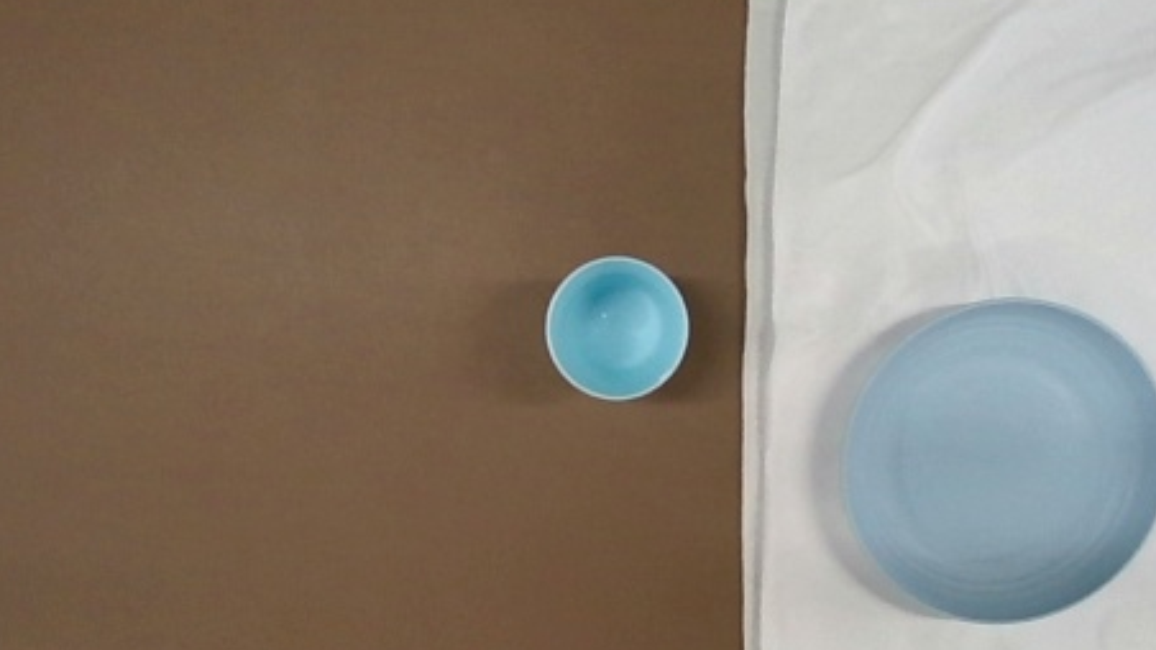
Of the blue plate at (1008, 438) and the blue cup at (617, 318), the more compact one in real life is the blue cup.
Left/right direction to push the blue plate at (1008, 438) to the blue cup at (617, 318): left.
